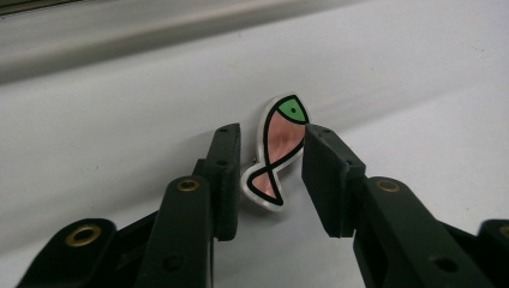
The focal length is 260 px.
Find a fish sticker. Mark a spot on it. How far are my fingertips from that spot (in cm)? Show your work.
Where the fingertips would meet: at (277, 148), depth ≈ 11.2 cm
Fish sticker: at (285, 118), depth ≈ 11.2 cm
Ahead = object depth − fingertip depth = 11.2 − 11.2 = 0.0 cm
Right of the fingertips ≈ 0.3 cm
Down from the fingertips ≈ -1.3 cm
Straight-line distance = √(ahead² + right² + down²) = √(0.0² + 0.3² + (-1.3)²) = 1.3 cm
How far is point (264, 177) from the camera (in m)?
0.094
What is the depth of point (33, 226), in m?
0.094
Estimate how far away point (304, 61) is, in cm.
13.3
